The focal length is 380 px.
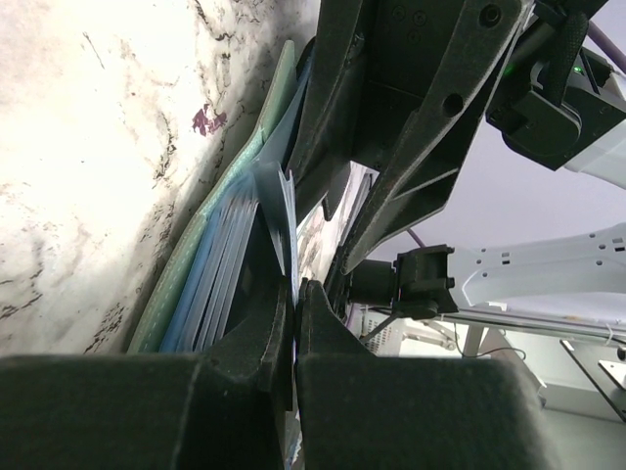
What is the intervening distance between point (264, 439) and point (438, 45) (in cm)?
17.2

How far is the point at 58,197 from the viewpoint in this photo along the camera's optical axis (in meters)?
0.079

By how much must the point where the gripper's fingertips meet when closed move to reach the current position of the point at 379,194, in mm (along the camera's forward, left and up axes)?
(10, -33, 38)

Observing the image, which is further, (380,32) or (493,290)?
(493,290)

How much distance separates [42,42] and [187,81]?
0.051m

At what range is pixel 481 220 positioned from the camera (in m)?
0.773

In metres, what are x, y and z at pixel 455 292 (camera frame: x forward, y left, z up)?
(0.454, -0.165, -0.062)

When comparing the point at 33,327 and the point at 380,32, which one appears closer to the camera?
the point at 33,327

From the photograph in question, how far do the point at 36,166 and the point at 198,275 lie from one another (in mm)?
56

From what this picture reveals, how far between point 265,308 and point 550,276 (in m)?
0.406

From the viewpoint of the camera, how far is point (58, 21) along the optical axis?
0.075m

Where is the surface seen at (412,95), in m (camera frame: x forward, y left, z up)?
(0.189, -0.048, 0.072)

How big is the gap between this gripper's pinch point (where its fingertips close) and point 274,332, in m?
0.058

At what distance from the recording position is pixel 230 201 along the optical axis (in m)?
0.138

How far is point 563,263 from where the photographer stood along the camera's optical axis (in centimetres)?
40.6

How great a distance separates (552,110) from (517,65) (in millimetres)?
35

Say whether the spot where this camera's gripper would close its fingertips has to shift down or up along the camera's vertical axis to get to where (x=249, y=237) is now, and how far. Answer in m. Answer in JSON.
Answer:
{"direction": "up", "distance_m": 0.020}

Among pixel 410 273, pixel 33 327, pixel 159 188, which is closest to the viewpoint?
pixel 33 327

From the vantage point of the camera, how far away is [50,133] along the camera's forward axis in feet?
0.249

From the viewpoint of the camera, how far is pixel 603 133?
24.7 cm

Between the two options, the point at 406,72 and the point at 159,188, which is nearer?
the point at 159,188

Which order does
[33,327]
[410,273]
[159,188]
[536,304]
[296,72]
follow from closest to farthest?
[33,327] < [159,188] < [296,72] < [410,273] < [536,304]

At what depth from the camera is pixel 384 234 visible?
0.607ft

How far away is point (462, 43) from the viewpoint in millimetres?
141

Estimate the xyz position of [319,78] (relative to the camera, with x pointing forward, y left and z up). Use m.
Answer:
(0.167, -0.001, 0.070)

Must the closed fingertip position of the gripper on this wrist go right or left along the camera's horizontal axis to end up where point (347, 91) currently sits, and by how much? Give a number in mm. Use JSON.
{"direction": "right", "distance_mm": 21}

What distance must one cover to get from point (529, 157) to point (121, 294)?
0.875 ft
